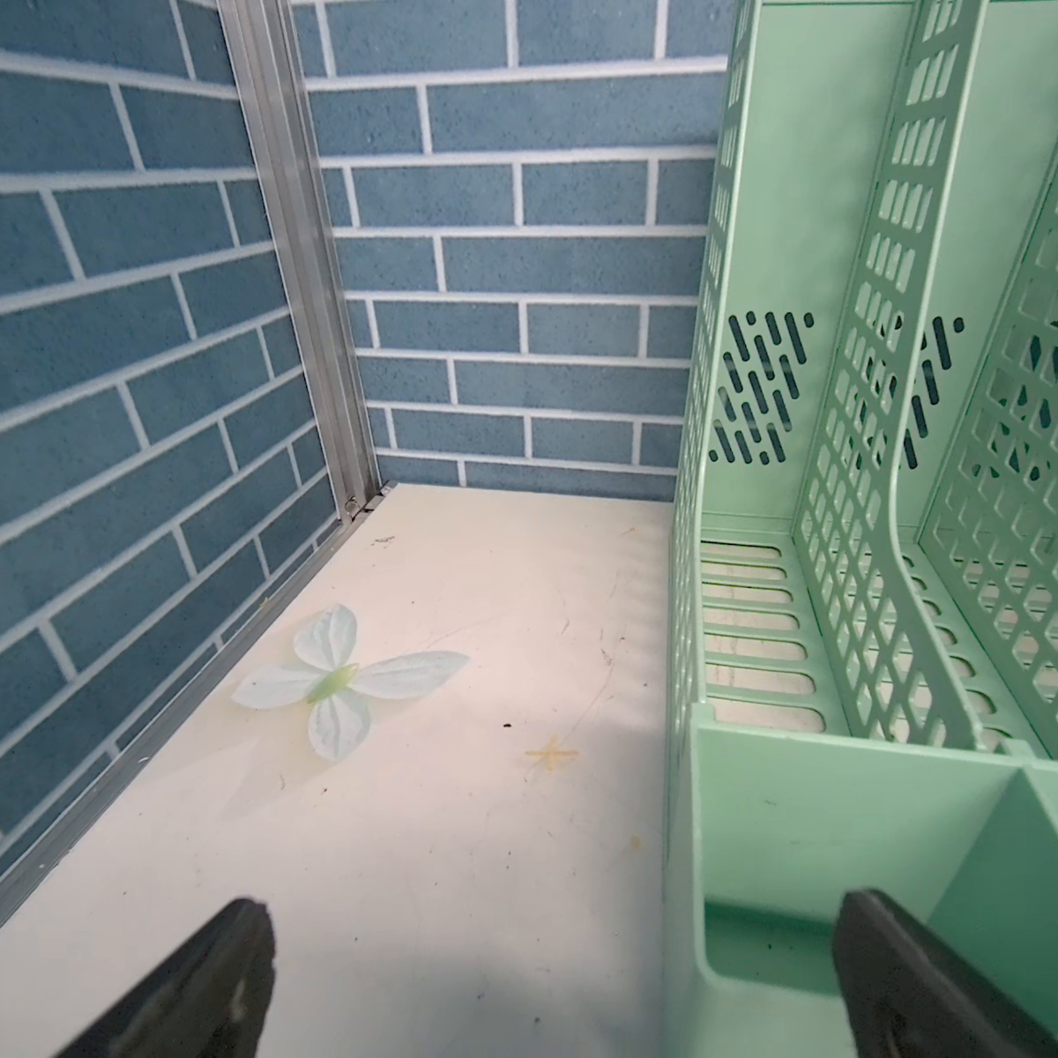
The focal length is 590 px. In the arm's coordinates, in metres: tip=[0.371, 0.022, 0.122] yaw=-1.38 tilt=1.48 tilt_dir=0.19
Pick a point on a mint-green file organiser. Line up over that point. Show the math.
Mint-green file organiser: at (920, 639)
Where the gripper would land: below the image
Error right in the image ≈ 0.120 m
Error up in the image ≈ 0.097 m
Image right, in the arm's axes = (cos(yaw), sin(yaw)) = (cos(-1.38), sin(-1.38)) = (0.190, -0.982)
Image up, in the arm's axes = (-sin(yaw), cos(yaw)) = (0.982, 0.190)
Move = error right * image right + error up * image up = 0.120 * (0.190, -0.982) + 0.097 * (0.982, 0.190) = (0.118, -0.099) m
Target = tip + move = (0.371, 0.022) + (0.118, -0.099) = (0.489, -0.077) m
Distance to move = sqrt(0.118^2 + (-0.099)^2) = 0.154 m
Lined up to begin with (within 0.02 m)? 0.154 >= 0.02, so no
